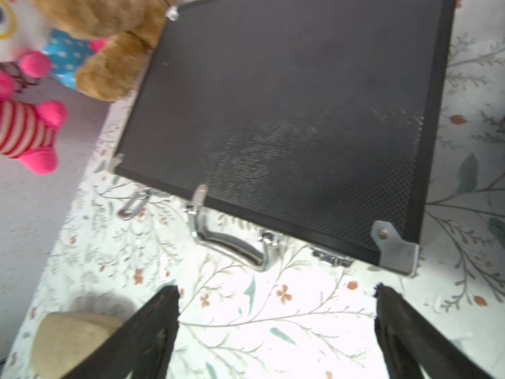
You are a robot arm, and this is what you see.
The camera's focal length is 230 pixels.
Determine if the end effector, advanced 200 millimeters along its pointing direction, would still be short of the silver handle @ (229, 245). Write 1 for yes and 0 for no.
0

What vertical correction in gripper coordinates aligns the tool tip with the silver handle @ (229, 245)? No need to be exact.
0.08 meters down

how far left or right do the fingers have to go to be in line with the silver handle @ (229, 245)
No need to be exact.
0.05 meters left

